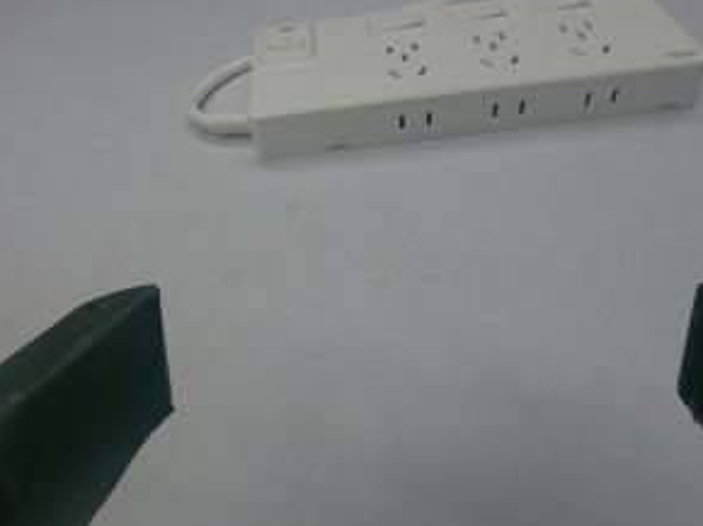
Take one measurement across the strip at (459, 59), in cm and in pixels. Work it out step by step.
Real span ≈ 25.3 cm
Edges: (192, 94), (687, 31)
Span in the image = sqrt((687 - 192)^2 + (94 - 31)^2) = 499 px
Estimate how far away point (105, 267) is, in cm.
21.5
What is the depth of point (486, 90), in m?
0.237
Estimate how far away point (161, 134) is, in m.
0.274
